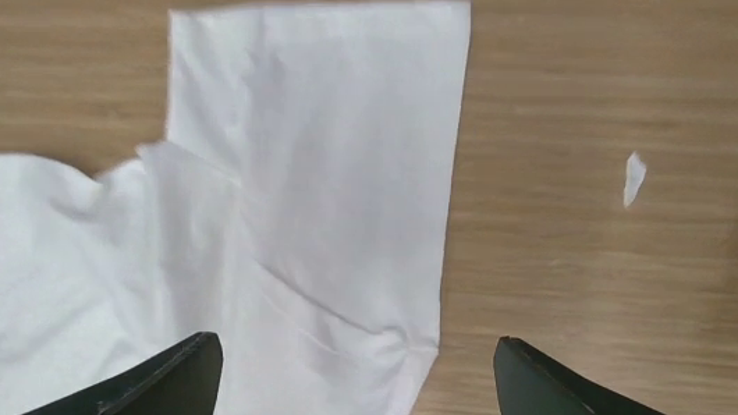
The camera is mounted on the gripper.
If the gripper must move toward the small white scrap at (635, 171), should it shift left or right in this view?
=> right
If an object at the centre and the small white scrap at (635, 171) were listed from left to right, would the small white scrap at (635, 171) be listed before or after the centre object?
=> after
